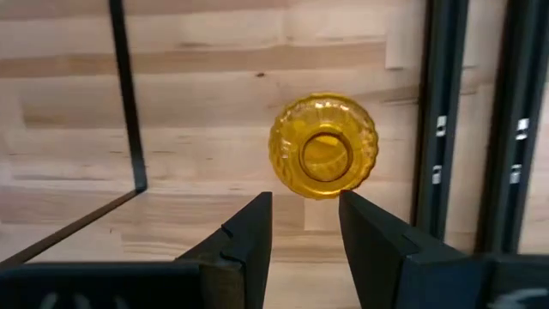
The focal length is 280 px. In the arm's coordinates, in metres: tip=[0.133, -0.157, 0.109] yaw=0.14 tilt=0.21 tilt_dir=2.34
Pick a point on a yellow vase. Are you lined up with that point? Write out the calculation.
Yellow vase: at (322, 141)
Where the gripper would land: (308, 181)
Offset right in the picture ≈ 0.007 m
Offset up in the picture ≈ 0.020 m
Picture right, in the arm's axes = (cos(yaw), sin(yaw)) = (cos(0.14), sin(0.14)) = (0.990, 0.140)
Picture up, in the arm's axes = (-sin(yaw), cos(yaw)) = (-0.140, 0.990)
Move = offset right * picture right + offset up * picture up = 0.007 * (0.990, 0.140) + 0.020 * (-0.140, 0.990) = (0.004, 0.021) m
Target = tip + move = (0.133, -0.157) + (0.004, 0.021) = (0.137, -0.136) m
Distance to move = sqrt(0.004^2 + 0.021^2) = 0.021 m
Lined up (within 0.02 m)? 0.021 >= 0.02, so no
